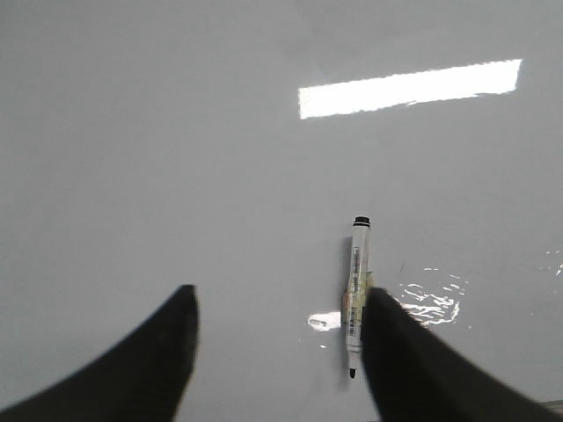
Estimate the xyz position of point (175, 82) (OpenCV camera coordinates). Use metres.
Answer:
(-0.114, -0.119, 0.465)

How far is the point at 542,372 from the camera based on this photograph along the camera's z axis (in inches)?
15.17

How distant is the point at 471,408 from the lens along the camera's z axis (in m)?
0.07

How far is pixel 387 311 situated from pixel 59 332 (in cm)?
38.1

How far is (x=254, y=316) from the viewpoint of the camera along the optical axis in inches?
15.59

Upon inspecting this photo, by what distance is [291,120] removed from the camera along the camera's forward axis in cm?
45.3

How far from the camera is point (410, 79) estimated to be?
0.47m

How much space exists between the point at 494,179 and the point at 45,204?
44.3cm

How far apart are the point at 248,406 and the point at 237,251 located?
0.13m

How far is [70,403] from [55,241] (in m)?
0.40

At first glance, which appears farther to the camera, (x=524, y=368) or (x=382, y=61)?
(x=382, y=61)

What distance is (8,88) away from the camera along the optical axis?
46.2 cm

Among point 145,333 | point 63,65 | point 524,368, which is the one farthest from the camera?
point 63,65

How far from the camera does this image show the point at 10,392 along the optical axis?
378 mm

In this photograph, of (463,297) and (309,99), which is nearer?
(463,297)

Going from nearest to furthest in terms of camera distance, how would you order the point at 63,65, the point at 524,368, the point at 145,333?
the point at 145,333
the point at 524,368
the point at 63,65

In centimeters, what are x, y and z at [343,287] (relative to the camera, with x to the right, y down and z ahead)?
(5.7, 8.7, 40.4)

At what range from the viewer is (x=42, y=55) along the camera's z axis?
47.3cm

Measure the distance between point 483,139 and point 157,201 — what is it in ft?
1.10

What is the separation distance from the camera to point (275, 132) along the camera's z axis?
45.0 centimetres

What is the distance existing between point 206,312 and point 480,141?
0.32 meters

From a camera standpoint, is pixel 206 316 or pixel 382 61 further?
pixel 382 61

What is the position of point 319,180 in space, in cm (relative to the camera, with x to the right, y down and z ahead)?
(3.8, -1.3, 43.5)
